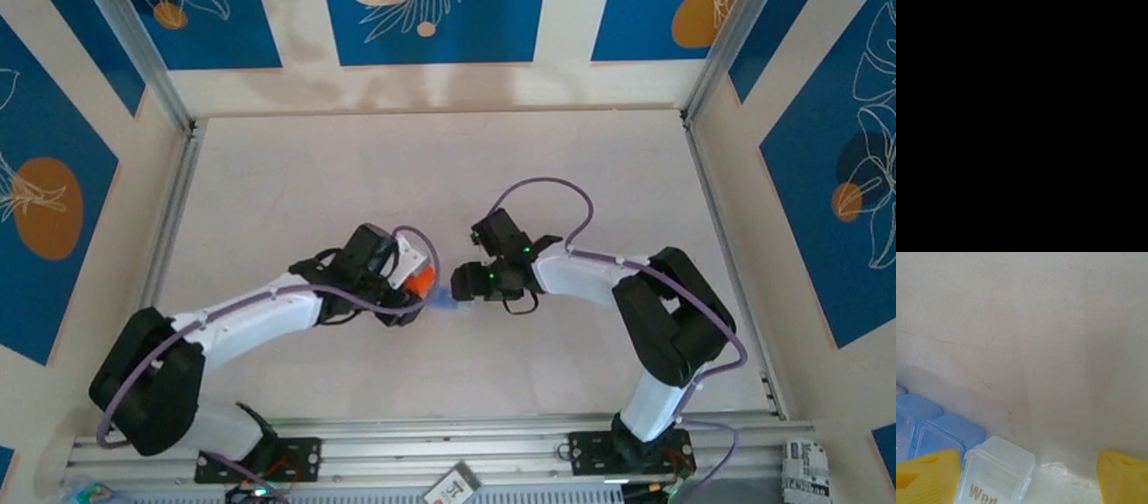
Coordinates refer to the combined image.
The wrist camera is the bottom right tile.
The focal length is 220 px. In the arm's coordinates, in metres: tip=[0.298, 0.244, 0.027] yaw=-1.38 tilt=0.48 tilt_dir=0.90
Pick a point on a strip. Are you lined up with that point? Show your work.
Strip: pixel (901, 427)
Where the gripper would land: (1031, 456)
Gap right in the picture ≈ -0.062 m
Gap up in the picture ≈ 0.011 m
Picture right, in the arm's axes = (cos(yaw), sin(yaw)) = (cos(-1.38), sin(-1.38)) = (0.190, -0.982)
Picture up, in the arm's axes = (-sin(yaw), cos(yaw)) = (0.982, 0.190)
Move = gap right * picture right + gap up * picture up = -0.062 * (0.190, -0.982) + 0.011 * (0.982, 0.190) = (-0.001, 0.063) m
Target = tip + move = (0.298, 0.244) + (-0.001, 0.063) = (0.297, 0.307) m
Distance to move = sqrt((-0.001)^2 + 0.063^2) = 0.063 m
Lined up (within 0.02 m)? 0.063 >= 0.02, so no
